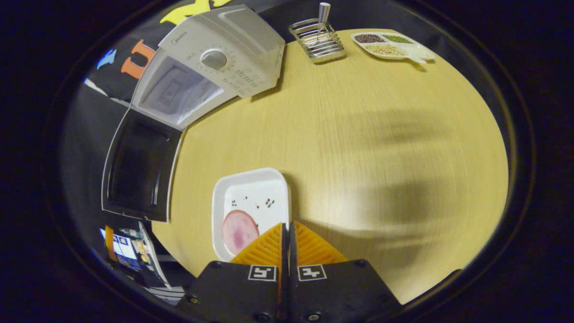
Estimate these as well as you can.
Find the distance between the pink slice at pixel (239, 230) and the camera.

17.9 centimeters

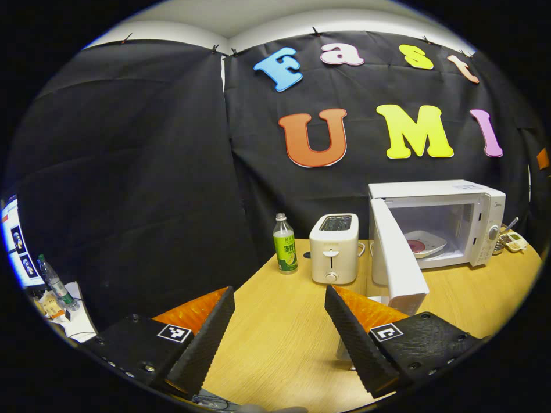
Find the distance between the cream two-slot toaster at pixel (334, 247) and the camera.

39.6 centimeters

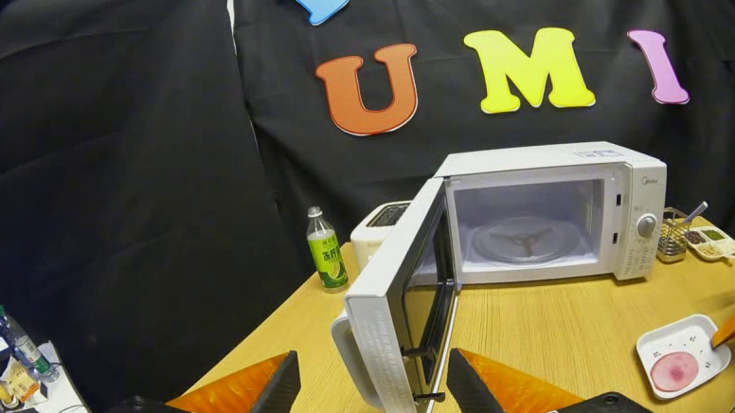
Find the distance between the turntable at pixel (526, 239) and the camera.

55.1 centimeters

